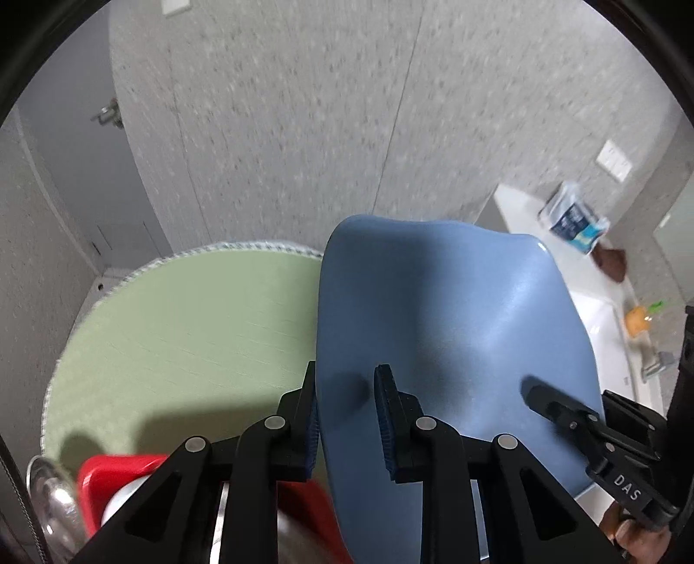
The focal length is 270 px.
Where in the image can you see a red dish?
(117, 477)

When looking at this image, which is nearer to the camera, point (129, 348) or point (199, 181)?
point (129, 348)

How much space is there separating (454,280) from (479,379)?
7.9cm

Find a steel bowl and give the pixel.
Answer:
(52,512)

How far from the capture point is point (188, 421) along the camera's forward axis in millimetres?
234

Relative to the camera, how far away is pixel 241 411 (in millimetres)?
252

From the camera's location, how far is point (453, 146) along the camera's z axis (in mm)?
659

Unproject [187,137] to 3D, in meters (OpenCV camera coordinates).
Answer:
(-0.506, -0.491, 0.640)

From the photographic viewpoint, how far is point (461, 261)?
0.182m

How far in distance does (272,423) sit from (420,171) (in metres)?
0.822

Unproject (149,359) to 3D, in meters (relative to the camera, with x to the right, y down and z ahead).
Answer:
(-0.239, 0.079, 0.257)

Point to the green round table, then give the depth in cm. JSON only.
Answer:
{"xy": [187, 330], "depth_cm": 28.6}

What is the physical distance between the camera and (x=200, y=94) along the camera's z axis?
0.527 m

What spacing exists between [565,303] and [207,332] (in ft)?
1.210

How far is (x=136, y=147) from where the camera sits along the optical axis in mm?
628

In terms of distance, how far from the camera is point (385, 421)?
0.081m

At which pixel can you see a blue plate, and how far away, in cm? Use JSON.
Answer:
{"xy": [456, 339], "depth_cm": 19.3}

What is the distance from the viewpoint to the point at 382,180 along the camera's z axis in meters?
0.786

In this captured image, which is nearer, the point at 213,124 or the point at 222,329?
the point at 222,329

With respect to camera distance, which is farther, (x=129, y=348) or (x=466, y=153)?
(x=466, y=153)

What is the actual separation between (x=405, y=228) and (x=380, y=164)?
0.664 metres
